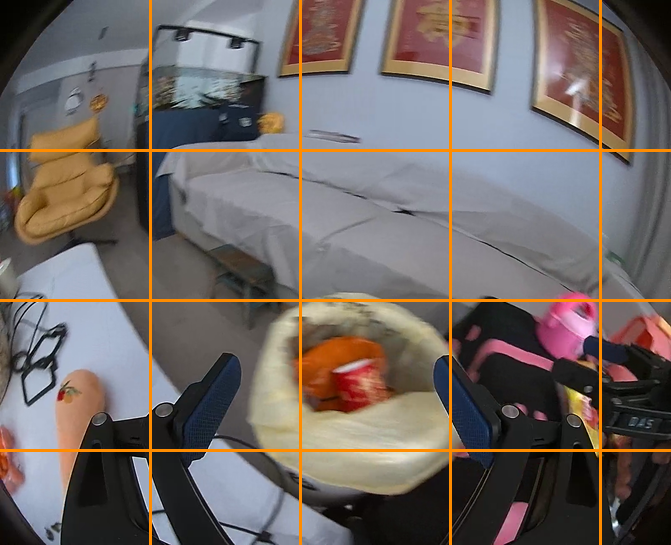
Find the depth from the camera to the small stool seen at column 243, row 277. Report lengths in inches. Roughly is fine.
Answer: ~35 inches
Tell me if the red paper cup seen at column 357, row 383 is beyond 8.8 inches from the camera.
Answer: yes
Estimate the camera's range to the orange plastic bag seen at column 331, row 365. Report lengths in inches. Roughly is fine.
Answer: ~12 inches
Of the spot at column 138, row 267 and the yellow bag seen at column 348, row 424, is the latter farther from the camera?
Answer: no
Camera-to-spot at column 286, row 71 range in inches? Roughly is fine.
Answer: ~58 inches
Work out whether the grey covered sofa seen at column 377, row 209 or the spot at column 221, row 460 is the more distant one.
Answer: the grey covered sofa seen at column 377, row 209
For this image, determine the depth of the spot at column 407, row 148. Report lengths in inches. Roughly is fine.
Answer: ~52 inches
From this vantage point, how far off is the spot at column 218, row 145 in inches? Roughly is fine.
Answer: ~53 inches
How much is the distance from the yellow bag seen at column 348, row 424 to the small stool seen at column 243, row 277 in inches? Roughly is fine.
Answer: ~32 inches
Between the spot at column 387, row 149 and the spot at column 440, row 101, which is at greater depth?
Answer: the spot at column 387, row 149
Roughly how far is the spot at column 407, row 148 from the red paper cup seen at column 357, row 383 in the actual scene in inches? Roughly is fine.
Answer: ~56 inches
